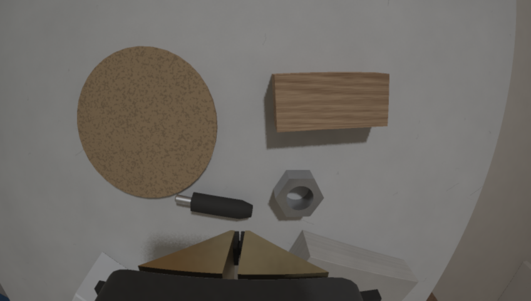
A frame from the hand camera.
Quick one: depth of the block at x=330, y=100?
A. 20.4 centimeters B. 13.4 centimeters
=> B
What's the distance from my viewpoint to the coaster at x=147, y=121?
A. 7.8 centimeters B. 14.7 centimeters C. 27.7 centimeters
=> B
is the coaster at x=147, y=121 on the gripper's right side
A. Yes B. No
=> B
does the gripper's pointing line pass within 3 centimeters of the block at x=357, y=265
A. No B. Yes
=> A
